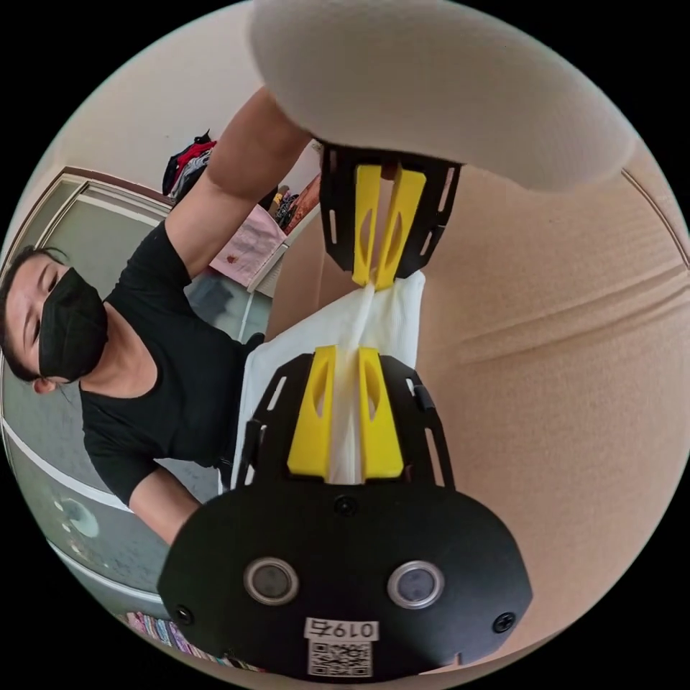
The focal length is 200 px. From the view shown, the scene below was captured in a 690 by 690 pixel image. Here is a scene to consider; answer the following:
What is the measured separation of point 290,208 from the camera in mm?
1342

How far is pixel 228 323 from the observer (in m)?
1.75

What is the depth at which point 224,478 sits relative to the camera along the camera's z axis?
1.641ft

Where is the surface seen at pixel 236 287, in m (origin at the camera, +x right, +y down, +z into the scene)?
(-1.147, -0.638, 1.869)

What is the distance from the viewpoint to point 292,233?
115.7 cm

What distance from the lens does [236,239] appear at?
51.93 inches

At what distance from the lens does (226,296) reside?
179.0 centimetres

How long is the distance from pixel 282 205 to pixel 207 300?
112.2cm

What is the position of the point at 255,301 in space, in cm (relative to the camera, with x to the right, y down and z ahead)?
(-94.9, -48.8, 194.3)

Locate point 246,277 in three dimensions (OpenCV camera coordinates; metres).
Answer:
(-0.941, -0.666, 1.684)

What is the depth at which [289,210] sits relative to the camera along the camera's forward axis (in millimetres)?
1334

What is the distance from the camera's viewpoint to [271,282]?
162.3cm

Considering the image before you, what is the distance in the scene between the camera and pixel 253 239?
131.5 cm
